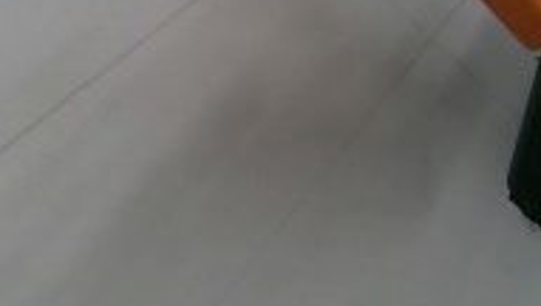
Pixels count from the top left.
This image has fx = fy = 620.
[request] I need to know which of point (123, 182) and point (389, 83) is farther from the camera.
[reply] Point (389, 83)
[request] In this picture, how far from the camera is point (4, 281)? A rough figure will do.
[reply] About 19 centimetres
[request] Point (437, 290) — depth? A rough figure will do.
[reply] About 27 centimetres
[request] Which one is more in the foreground, point (375, 43) or point (301, 208)?
[reply] Point (301, 208)
[request] What's the depth of point (165, 89) in this frame? A rough figure will do.
[reply] About 25 centimetres
[request] What distance separates point (437, 290) from point (4, 281)? A rough figure will do.
[reply] About 17 centimetres
[request] How far is point (375, 43) to point (123, 182)? A rough figure will do.
[reply] About 15 centimetres
